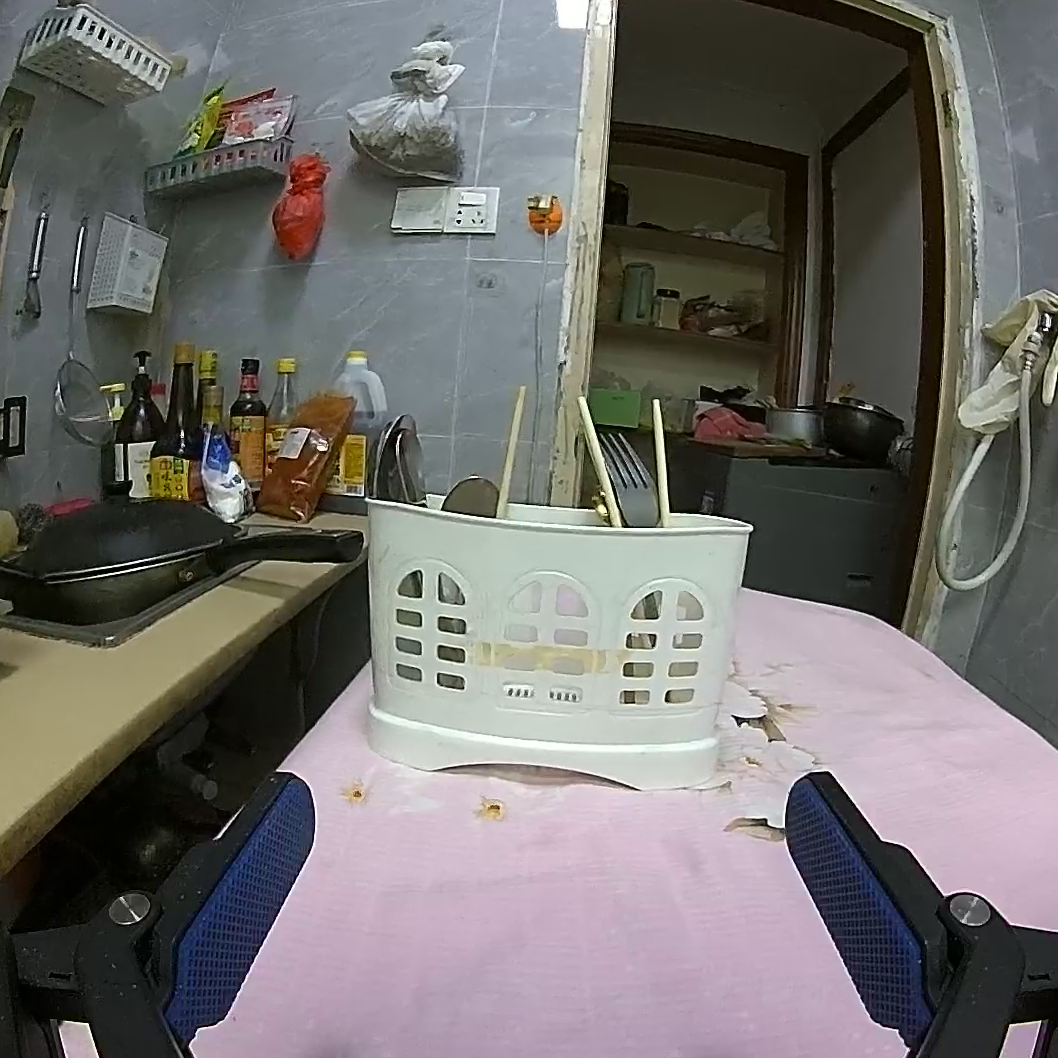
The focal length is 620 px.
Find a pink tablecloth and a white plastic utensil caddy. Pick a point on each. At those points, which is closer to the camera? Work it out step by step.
Pink tablecloth: at (571, 956), depth: about 18.1 cm
White plastic utensil caddy: at (556, 646), depth: about 27.1 cm
Depths: 18.1 < 27.1
Closer to the camera: pink tablecloth
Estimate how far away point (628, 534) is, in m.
0.255
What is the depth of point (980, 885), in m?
0.209
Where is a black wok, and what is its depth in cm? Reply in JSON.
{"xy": [141, 551], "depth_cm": 49.5}
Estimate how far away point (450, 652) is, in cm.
28.0
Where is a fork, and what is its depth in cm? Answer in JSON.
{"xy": [628, 481], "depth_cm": 31.6}
